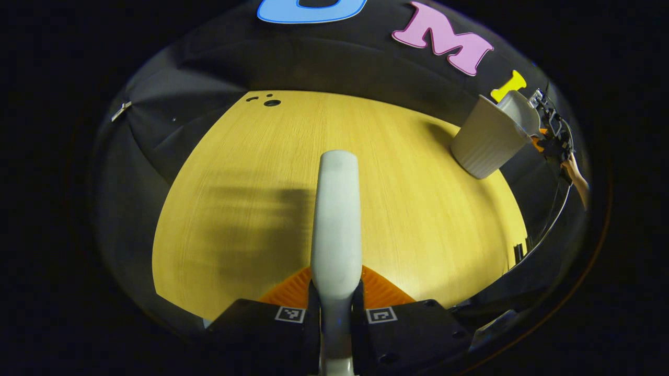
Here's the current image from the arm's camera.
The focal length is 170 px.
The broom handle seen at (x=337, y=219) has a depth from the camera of 117 millimetres.
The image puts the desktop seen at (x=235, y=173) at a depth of 266 millimetres.
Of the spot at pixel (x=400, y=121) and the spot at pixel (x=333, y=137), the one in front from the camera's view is the spot at pixel (x=333, y=137).
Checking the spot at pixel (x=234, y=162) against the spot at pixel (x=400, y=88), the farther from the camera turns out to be the spot at pixel (x=400, y=88).
